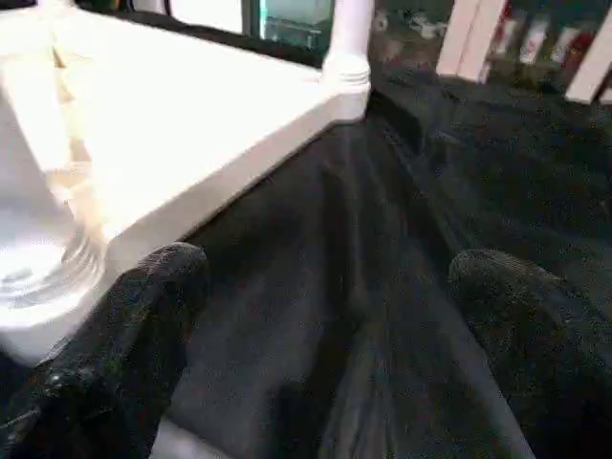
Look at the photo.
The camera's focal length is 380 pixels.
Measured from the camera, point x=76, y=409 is 53 mm away.
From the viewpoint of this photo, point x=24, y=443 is 48 mm away.
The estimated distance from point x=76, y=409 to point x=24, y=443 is 6 mm.
